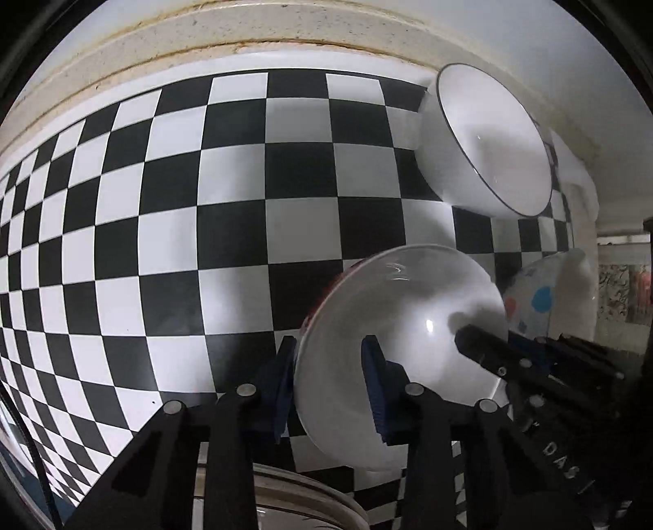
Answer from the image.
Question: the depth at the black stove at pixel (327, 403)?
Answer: I don't see a black stove.

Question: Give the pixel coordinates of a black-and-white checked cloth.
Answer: (163, 203)

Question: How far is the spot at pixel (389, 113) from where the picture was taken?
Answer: From where the picture was taken, the spot at pixel (389, 113) is about 0.165m away.

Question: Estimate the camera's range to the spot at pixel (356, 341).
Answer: The distance from the camera to the spot at pixel (356, 341) comes out to 0.150m.

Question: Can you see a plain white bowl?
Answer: Yes

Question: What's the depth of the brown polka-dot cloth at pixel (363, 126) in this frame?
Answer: I don't see the brown polka-dot cloth anywhere in the frame.

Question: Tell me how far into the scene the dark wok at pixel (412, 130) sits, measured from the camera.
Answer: This photo doesn't show any dark wok.

